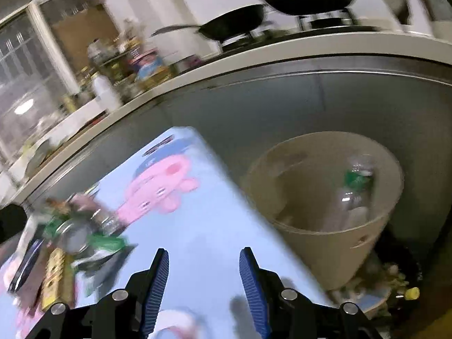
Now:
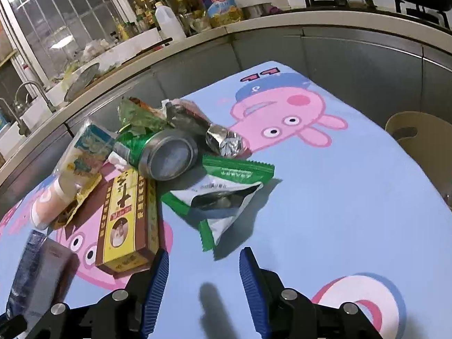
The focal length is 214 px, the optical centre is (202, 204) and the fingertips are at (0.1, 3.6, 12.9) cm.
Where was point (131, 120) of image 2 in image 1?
[52, 214]
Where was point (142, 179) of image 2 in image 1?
[64, 253]
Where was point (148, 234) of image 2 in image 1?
[65, 289]
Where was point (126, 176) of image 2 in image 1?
[56, 252]
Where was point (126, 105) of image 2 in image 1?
[46, 204]
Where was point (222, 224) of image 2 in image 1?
[93, 282]
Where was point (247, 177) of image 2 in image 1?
[112, 248]
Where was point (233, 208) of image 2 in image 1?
[99, 269]
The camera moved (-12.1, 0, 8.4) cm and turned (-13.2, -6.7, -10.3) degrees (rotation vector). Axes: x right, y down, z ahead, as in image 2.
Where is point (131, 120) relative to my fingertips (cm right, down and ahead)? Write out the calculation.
In image 1: (52, 214)
Lens distortion: too large to triangulate
Depth by eye ~ 20.3 cm
Right of the camera ~ -7.4 cm
Down from the camera ~ -8.7 cm
Offset = (right, down, depth) - fingertips = (-7.4, -8.7, 20.3) - (0.1, 3.6, 12.9) = (-7.5, -12.3, 7.4) cm
Is that point where the fingertips would close? no
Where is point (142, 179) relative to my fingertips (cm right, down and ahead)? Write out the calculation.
In image 1: (64, 253)
Lens distortion: too large to triangulate
Depth by eye ~ 21.5 cm
Right of the camera ~ -6.2 cm
Down from the camera ~ -2.5 cm
Offset = (right, down, depth) - fingertips = (-6.2, -2.5, 21.5) - (0.1, 3.6, 12.9) = (-6.3, -6.1, 8.6) cm
Is that point where the fingertips would close? no
